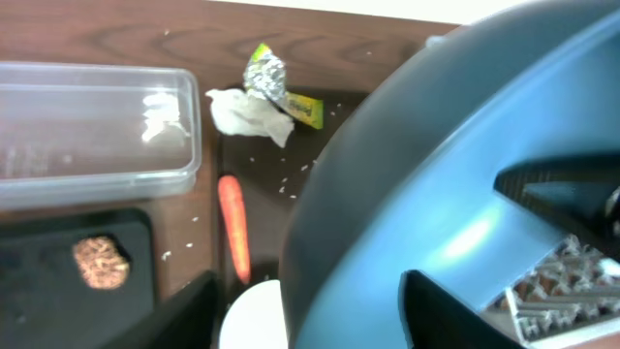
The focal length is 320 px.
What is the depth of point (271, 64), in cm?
45.2
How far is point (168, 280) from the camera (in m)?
0.370
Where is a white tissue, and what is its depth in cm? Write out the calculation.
Pixel: (246, 116)
Edge pixels: (210, 107), (292, 125)
Span in the image = √((292 - 210)² + (125 - 107)²) = 84 px
Physical span ≈ 12.1 cm
Depth = focal length × physical span / span in the image = 320 × 12.1 / 84 = 46.1 cm
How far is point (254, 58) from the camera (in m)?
0.437
